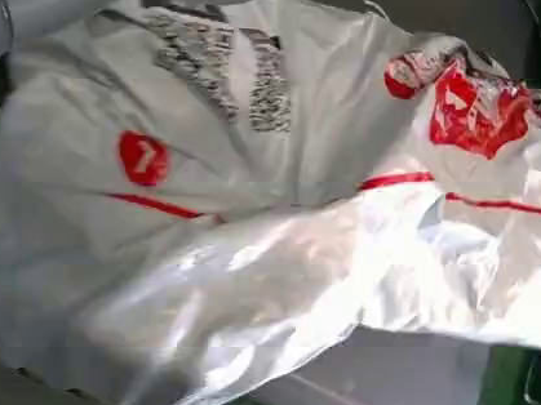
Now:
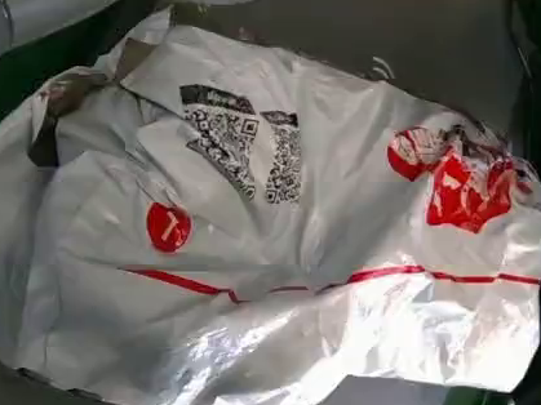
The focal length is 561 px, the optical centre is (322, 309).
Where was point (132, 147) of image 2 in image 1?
[92, 66]
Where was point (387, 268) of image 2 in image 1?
[396, 176]
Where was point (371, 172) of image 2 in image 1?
[368, 99]
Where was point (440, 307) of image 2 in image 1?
[459, 234]
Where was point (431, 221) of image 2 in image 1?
[436, 139]
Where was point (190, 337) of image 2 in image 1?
[171, 256]
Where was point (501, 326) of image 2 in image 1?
[535, 264]
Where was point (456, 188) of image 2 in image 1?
[462, 109]
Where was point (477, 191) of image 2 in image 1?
[486, 115]
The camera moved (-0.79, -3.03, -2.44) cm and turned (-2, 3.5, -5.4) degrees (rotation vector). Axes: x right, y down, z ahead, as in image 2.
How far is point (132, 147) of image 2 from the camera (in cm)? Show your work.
Same point in image 1: (92, 66)
Lens distortion: small
With the camera's turn undone = (92, 66) rotated by (2, -3.5, 5.4) degrees = (73, 12)
Shift in y = 12 - 147 = -135 px
Pixels from centre = 12 - 309 = -297 px
Depth = (focal length * move down - pixels from centre * move ahead) / shift = (561 * (-3.03) - (-297) * (-2.44)) / (-135) = (-1699.83 - 724.68) / (-135) = -2424.51 / (-135) = 18.0 cm
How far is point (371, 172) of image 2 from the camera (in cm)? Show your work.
Same point in image 1: (368, 99)
Lens distortion: small
With the camera's turn undone = (368, 99) rotated by (2, -3.5, 5.4) degrees = (355, 81)
Shift in y = 81 - 172 = -91 px
Pixels from centre = 81 - 309 = -228 px
Depth = (focal length * move down - pixels from centre * move ahead) / shift = (561 * (-3.03) - (-228) * (-2.44)) / (-91) = (-1699.83 - 556.32) / (-91) = -2256.15 / (-91) = 24.8 cm
